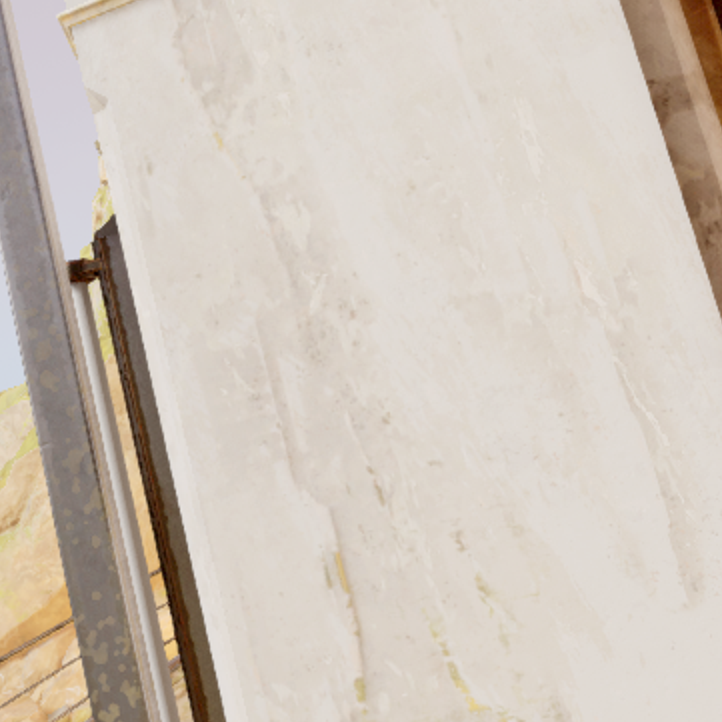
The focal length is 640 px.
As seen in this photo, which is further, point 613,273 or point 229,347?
point 229,347

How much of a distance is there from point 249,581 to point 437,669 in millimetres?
356

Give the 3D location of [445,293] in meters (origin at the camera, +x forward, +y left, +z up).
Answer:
(1.14, -0.14, 0.13)

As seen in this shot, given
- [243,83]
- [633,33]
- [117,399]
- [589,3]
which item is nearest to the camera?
[589,3]

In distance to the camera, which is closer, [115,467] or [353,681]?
[353,681]

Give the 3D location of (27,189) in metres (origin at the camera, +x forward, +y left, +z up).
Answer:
(1.40, 0.80, 0.41)

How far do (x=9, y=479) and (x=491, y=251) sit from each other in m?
27.8

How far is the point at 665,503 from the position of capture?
1.13 meters

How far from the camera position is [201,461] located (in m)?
1.23

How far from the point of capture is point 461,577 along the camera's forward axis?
1185mm

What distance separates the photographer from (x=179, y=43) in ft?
3.81

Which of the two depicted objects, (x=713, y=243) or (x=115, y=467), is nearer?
(x=713, y=243)

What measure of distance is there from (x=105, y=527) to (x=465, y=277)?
3.19ft

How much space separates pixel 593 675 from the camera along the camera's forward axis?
117cm

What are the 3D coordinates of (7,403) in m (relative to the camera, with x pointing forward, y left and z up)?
(31.48, 18.30, -2.12)

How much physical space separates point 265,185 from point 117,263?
0.63m

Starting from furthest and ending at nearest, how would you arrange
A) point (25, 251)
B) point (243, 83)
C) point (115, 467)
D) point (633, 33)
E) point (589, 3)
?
point (115, 467) > point (25, 251) > point (633, 33) > point (243, 83) > point (589, 3)

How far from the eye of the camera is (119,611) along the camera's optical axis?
1.46m

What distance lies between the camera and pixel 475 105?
1.11 meters

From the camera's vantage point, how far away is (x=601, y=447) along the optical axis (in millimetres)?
1137

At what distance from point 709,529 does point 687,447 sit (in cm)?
13

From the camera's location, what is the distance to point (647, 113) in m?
1.08

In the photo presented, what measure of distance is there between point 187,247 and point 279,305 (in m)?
0.22
